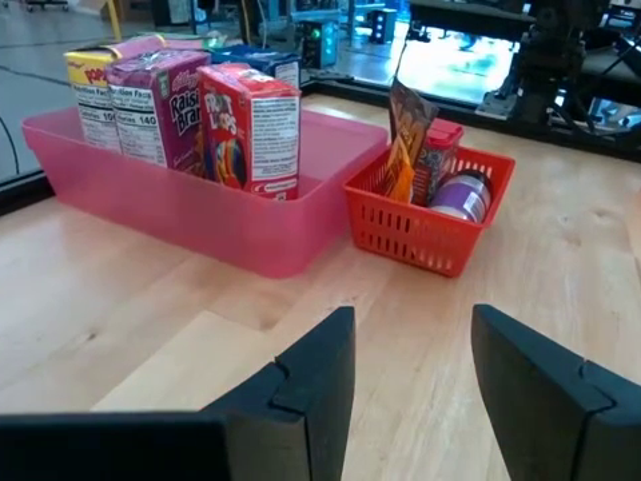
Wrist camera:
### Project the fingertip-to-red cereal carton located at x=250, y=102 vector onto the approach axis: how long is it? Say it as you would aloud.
Seven inches

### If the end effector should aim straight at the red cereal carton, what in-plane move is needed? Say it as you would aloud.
Left: three inches, then up: two inches

